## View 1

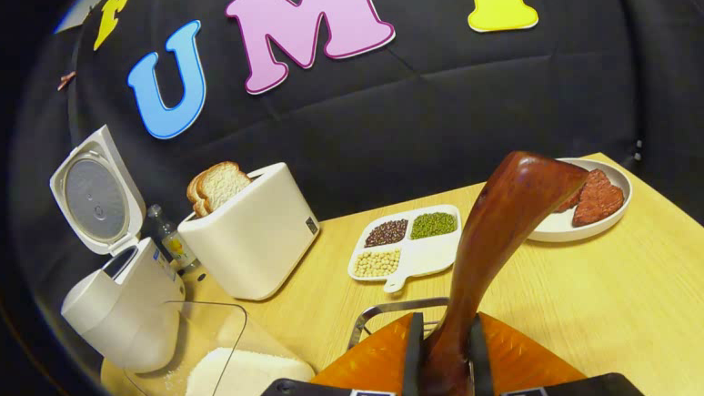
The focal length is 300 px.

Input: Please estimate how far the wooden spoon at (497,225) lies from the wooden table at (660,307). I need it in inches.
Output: 8.7
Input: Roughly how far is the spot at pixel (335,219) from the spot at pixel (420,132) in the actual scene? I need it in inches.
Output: 10.5
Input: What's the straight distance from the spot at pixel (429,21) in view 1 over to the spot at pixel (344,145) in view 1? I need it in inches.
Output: 13.6
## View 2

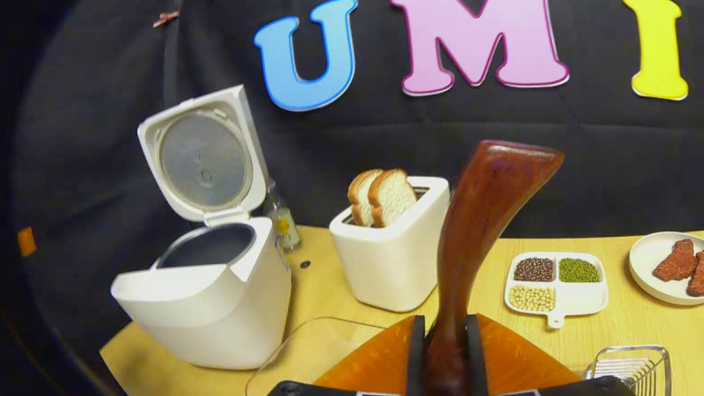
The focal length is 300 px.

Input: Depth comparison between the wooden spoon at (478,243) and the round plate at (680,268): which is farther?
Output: round plate
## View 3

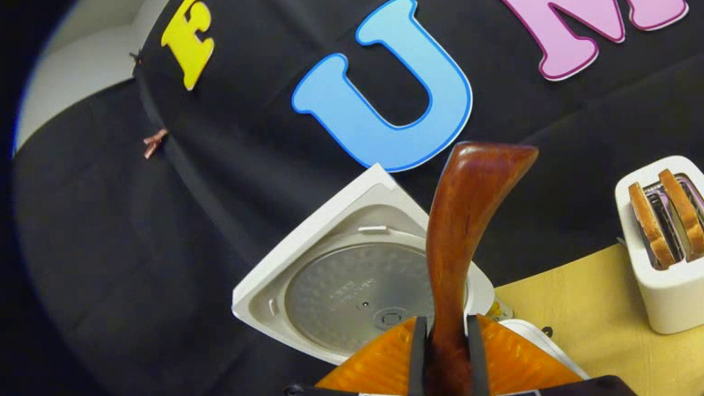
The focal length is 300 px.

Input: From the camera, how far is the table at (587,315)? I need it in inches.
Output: 12.1
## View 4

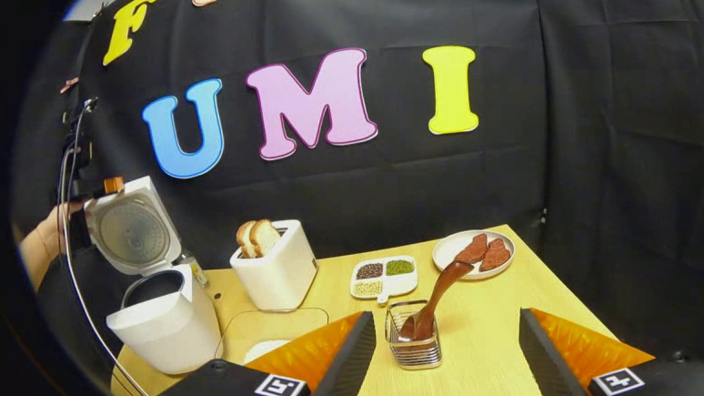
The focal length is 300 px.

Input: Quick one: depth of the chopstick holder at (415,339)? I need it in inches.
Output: 14.5
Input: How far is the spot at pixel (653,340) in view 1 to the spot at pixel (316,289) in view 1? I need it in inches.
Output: 15.6
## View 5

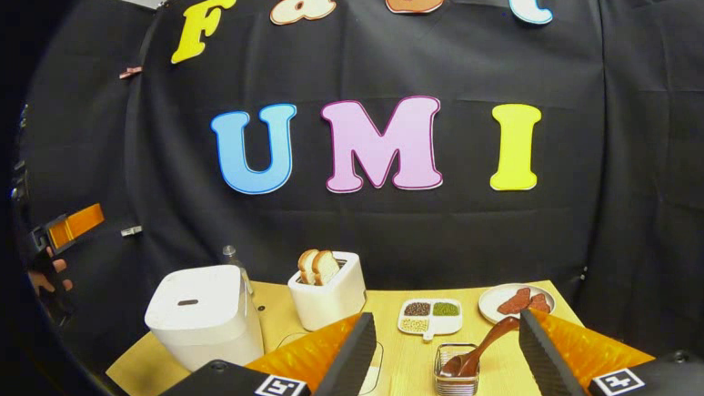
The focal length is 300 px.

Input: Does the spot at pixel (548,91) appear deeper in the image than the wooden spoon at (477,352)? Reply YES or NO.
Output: YES
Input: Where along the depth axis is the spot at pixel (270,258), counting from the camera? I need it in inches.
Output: 38.7
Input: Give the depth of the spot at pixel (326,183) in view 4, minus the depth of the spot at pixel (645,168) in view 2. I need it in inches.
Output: 19.1
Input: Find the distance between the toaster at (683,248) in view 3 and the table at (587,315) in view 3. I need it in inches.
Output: 8.8
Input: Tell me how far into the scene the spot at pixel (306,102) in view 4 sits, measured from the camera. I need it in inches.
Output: 31.7
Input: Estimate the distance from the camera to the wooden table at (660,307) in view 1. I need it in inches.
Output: 4.7
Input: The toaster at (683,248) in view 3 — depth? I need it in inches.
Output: 5.7
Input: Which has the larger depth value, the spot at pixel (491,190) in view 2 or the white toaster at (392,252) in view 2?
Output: white toaster at (392,252) in view 2
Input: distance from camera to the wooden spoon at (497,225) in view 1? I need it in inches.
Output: 3.4
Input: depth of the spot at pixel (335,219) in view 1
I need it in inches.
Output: 23.2
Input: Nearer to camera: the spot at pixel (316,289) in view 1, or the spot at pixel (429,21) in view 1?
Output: spot at pixel (316,289) in view 1
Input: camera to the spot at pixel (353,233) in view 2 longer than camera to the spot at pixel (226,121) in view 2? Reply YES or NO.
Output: NO
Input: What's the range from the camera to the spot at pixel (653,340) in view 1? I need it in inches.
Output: 4.1
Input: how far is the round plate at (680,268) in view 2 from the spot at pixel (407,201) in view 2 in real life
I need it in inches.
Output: 18.5
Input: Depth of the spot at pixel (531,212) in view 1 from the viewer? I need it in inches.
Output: 3.1
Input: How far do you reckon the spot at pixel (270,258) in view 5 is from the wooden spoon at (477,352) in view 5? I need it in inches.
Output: 30.1
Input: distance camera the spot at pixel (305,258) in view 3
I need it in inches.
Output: 10.2
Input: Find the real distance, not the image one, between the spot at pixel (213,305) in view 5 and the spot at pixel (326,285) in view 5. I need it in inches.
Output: 10.5
